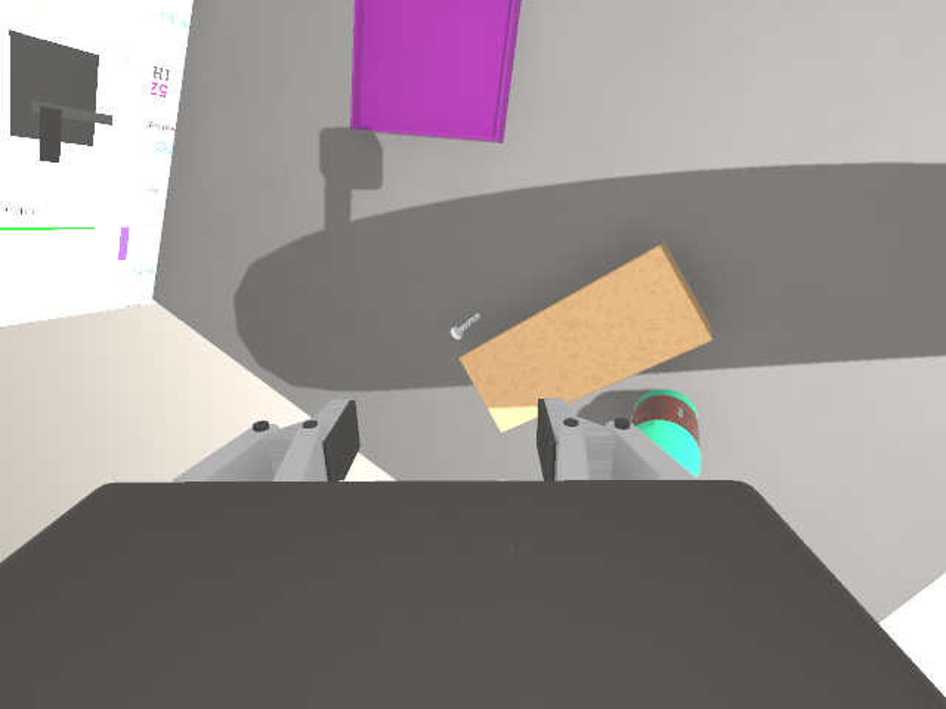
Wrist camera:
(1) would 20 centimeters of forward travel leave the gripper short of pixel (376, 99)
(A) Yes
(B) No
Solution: A
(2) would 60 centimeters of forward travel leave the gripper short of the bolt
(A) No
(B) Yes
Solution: A
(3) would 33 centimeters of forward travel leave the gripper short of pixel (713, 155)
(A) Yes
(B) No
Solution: B
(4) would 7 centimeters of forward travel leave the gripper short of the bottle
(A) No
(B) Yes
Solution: B
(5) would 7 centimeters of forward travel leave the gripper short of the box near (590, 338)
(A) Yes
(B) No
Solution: A
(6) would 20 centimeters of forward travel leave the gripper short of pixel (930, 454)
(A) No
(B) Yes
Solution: A
